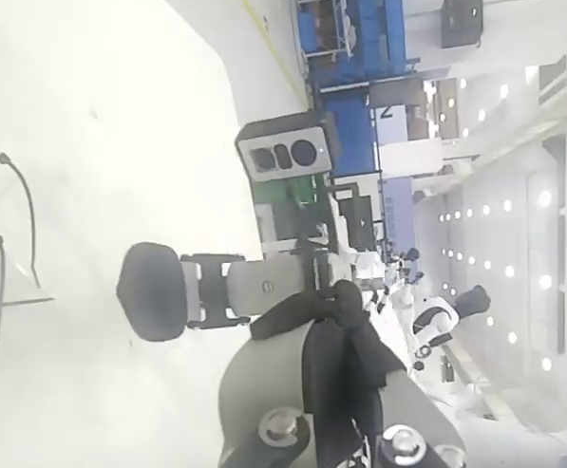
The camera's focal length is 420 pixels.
Query: Find which of the point at (328, 175) and the point at (201, 74) lies farther from the camera.
Result: point at (201, 74)
Query: is the point at (22, 213) more distant from the lens than the point at (470, 10)
Return a boolean.
Result: False
Query: Let me know the depth of the point at (50, 234). (Unit: cm) Round it.
Result: 36
Query: distance from camera to the point at (503, 184)? (Unit: cm) Round it.
Result: 647
Query: I'm wondering how far the point at (22, 213) is from the point at (28, 376). (Unit: cm) Round it.
Result: 11
Query: Give me the range from the camera to the point at (28, 376). (Unit: cm) Round it.
Result: 30
